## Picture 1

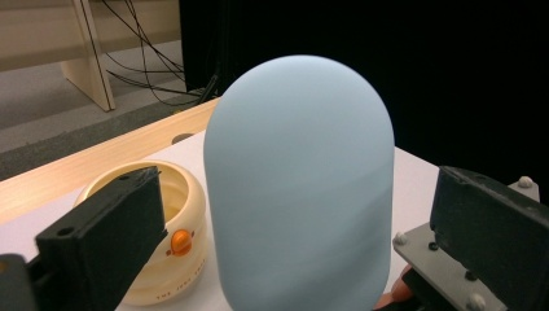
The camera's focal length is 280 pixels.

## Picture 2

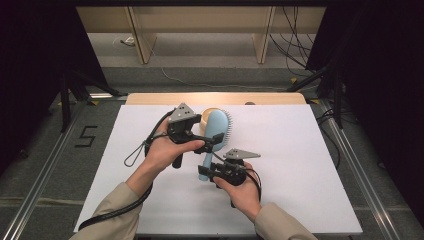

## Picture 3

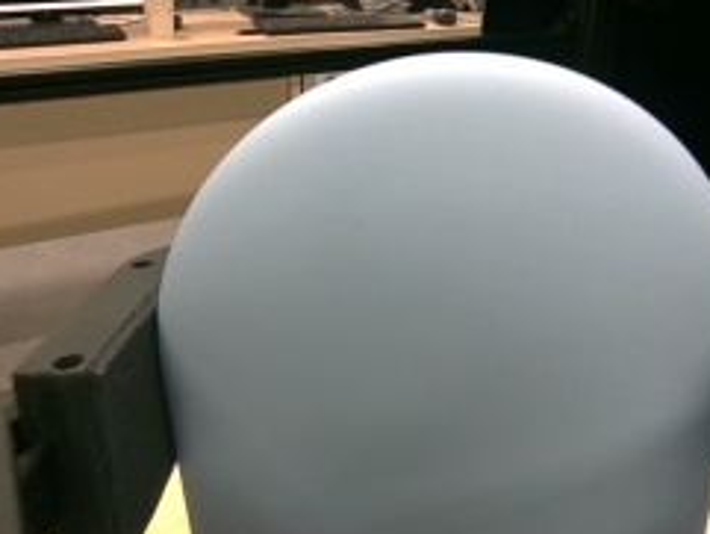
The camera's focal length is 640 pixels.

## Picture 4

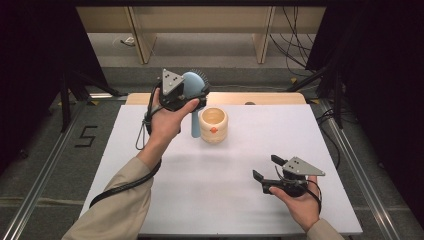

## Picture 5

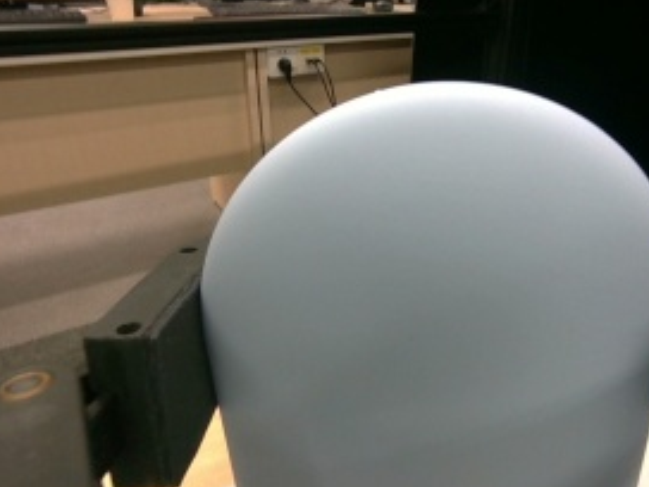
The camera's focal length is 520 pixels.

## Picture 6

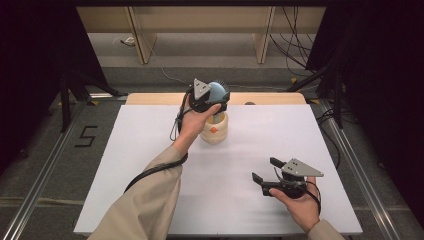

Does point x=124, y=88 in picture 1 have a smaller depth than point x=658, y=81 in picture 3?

No

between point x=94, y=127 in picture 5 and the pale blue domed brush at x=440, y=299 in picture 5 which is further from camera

point x=94, y=127 in picture 5

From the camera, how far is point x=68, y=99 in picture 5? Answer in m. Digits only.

1.32

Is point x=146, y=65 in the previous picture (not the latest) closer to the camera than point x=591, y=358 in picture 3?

No

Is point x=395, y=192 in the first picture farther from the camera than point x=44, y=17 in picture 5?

No

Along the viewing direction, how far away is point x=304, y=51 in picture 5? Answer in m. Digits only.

1.49

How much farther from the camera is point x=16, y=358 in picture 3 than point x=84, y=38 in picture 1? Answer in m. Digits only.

0.31

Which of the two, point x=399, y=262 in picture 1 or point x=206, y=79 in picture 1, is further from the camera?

point x=206, y=79 in picture 1

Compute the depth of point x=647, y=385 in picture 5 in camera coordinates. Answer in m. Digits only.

0.07

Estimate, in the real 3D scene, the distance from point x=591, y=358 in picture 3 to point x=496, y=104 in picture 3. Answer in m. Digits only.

0.03

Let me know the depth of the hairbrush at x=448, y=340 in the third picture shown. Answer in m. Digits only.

0.07

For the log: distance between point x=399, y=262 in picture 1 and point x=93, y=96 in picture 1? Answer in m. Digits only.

1.86

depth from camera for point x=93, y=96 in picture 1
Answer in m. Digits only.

1.65

